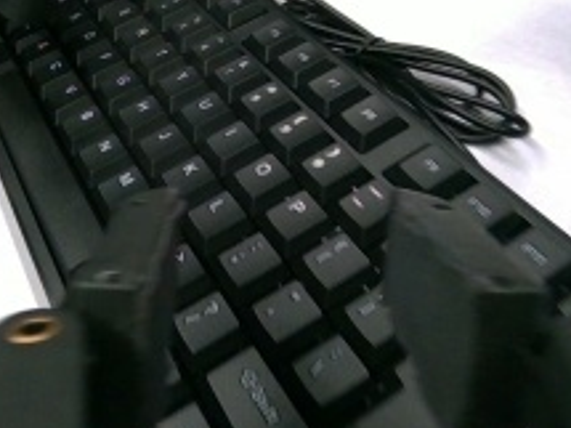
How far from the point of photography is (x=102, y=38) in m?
0.233

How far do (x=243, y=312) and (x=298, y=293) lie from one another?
0.016m

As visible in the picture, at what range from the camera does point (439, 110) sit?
21.2cm

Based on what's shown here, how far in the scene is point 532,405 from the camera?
0.075 meters

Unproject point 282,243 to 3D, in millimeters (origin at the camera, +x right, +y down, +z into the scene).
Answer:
(-1, 8, 166)

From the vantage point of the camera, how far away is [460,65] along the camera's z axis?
0.711 feet

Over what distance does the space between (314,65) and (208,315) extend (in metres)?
0.101

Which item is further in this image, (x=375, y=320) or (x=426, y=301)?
(x=375, y=320)

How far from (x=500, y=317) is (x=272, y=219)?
0.099 meters

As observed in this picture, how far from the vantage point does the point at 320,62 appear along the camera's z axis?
207 millimetres

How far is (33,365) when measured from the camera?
0.059m

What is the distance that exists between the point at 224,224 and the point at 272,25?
9.4 centimetres

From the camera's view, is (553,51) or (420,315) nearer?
(420,315)

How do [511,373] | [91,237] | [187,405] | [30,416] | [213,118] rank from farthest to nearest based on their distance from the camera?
[213,118] > [91,237] > [187,405] > [511,373] > [30,416]

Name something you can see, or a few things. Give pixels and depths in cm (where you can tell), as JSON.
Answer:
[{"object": "bundled cable", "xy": [420, 70]}, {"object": "keys", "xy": [195, 70], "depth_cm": 22.0}]

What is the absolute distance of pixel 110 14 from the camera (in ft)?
0.797

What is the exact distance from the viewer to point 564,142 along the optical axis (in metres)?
0.207

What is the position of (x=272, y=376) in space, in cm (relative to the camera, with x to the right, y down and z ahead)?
(-0.4, 3.9, 14.2)
